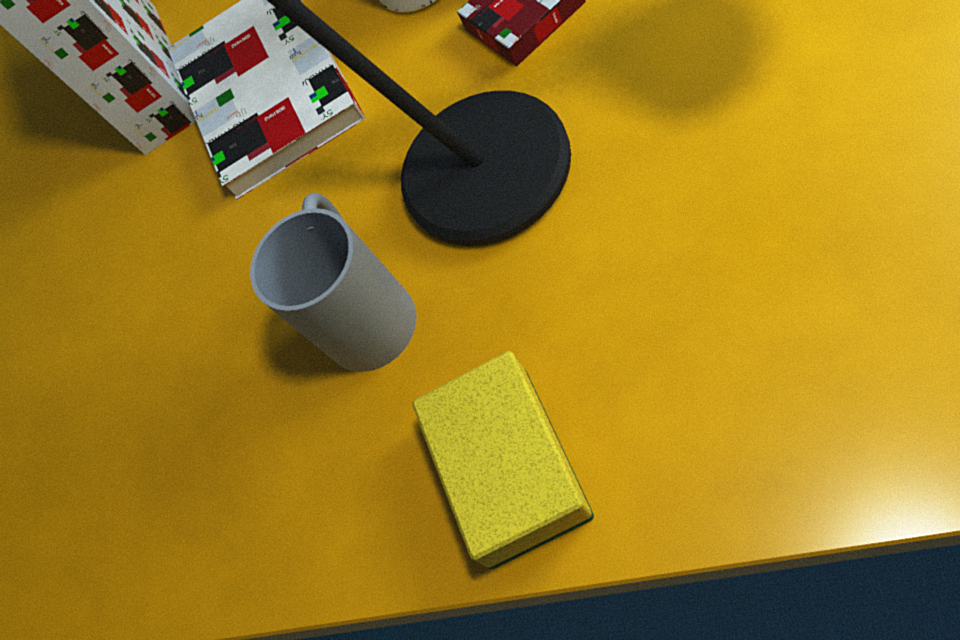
Question: Distance of the mug at (x=352, y=307) from the lens? Answer in a sentence.
Answer: From where the picture was taken, the mug at (x=352, y=307) is about 58.4 centimetres away.

Question: So which is further, the sponge at (x=500, y=462) or the book at (x=261, y=92)? Answer in a sentence.
Answer: Of the pair the sponge at (x=500, y=462) and the book at (x=261, y=92), the one farther out is the book.

Question: What's the distance to the surface at (x=246, y=251) from the camera position? Answer in a sentence.
Answer: The surface at (x=246, y=251) lies at roughly 73.5 centimetres from the camera.

Question: Which is further off, the surface at (x=503, y=212) or the surface at (x=320, y=134)? Answer in a sentence.
Answer: Of the two, the surface at (x=503, y=212) and the surface at (x=320, y=134), the farther is the surface at (x=320, y=134).

Question: Need depth of the surface at (x=433, y=283) from the camera. Answer in a sentence.
Answer: The camera is separated from the surface at (x=433, y=283) by 66.6 centimetres.

